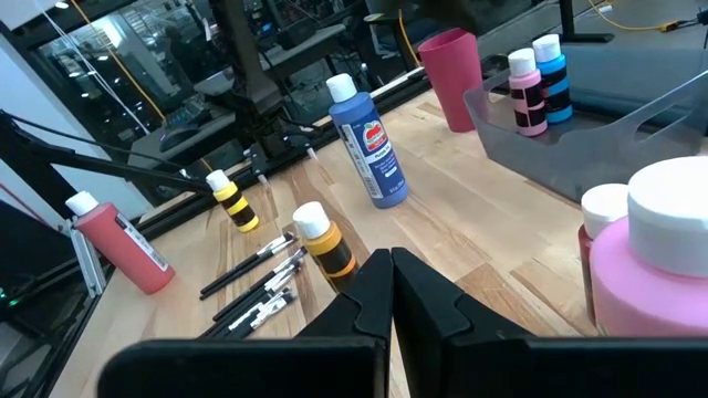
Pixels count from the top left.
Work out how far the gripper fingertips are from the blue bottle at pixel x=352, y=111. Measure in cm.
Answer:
Close to 29.9 centimeters.
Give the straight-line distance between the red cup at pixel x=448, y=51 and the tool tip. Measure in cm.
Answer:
42.4 centimeters, roughly.
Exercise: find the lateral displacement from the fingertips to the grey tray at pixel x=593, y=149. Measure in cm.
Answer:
I'd say 17.6 centimeters to the right.
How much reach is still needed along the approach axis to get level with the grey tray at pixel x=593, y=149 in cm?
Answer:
Approximately 18.8 centimeters.
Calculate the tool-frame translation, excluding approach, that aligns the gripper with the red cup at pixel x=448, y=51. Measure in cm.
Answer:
Shift 10.0 centimeters to the right and 7.4 centimeters up.
